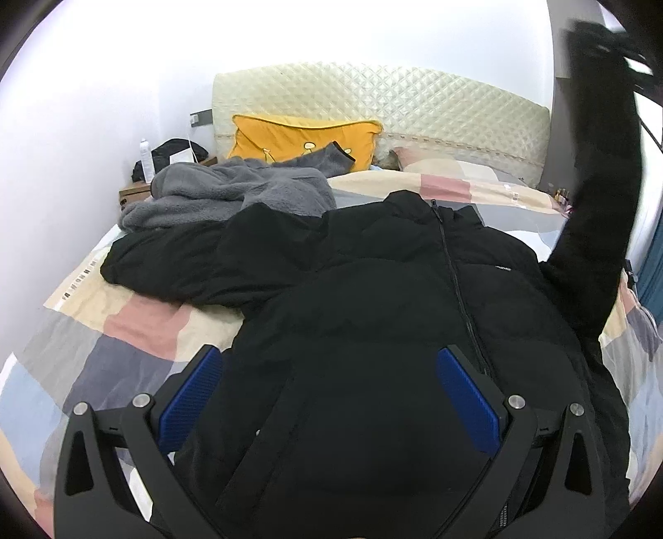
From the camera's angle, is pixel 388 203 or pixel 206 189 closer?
pixel 388 203

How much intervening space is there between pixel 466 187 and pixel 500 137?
0.561 meters

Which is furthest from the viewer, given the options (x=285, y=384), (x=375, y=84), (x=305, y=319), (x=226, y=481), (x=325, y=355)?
(x=375, y=84)

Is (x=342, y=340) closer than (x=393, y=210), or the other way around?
(x=342, y=340)

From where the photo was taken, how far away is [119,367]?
0.243 metres

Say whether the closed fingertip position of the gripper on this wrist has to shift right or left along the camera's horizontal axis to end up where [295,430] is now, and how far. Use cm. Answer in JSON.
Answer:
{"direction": "left", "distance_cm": 2.6}

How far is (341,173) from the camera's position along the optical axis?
794 mm

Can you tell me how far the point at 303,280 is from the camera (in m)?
0.347

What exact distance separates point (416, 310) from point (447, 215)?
0.274 metres

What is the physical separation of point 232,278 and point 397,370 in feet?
0.802

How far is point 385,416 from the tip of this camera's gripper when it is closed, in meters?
0.104

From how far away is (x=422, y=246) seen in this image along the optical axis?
0.391m

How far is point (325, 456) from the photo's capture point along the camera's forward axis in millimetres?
154

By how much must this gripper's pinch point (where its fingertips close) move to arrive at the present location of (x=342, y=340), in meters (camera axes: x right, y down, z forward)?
(0.015, 0.034, 0.130)

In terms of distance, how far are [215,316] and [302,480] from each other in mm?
248

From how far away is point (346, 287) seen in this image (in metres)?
0.315

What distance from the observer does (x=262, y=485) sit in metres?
0.132

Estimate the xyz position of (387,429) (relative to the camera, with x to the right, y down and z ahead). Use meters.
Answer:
(0.046, 0.120, 0.168)

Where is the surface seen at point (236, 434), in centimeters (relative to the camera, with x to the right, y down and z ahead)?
(-7.5, 13.0, 16.8)

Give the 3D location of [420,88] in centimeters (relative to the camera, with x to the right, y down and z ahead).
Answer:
(39.7, -80.3, 83.4)

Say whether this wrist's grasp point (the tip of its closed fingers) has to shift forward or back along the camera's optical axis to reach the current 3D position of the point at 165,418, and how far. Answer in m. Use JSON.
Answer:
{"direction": "back", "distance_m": 0.071}

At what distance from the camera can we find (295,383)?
0.721 feet

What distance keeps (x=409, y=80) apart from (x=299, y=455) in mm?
1232

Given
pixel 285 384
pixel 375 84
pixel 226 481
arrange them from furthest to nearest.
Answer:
pixel 375 84 > pixel 285 384 > pixel 226 481

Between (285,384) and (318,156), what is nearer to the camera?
(285,384)

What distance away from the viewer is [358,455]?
15.3cm

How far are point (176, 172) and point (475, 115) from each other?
121.3 centimetres
